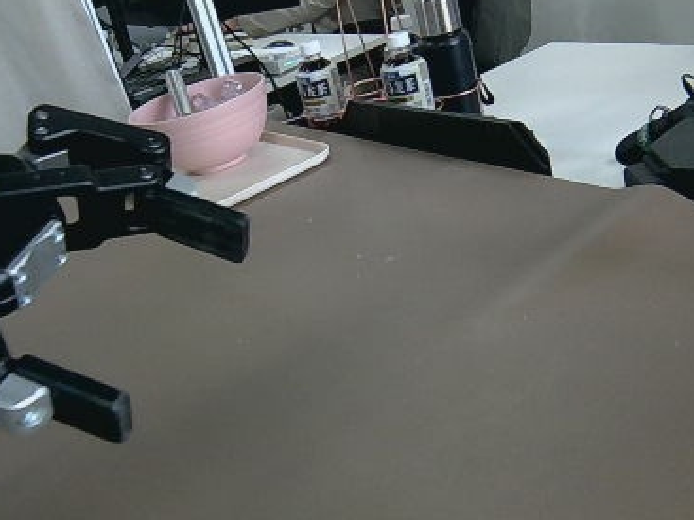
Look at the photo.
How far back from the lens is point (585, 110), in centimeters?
Approximately 137.0 centimeters.

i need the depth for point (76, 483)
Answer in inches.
Approximately 24.8 inches.

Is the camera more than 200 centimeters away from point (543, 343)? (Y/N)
N

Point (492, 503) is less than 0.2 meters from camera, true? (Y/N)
N

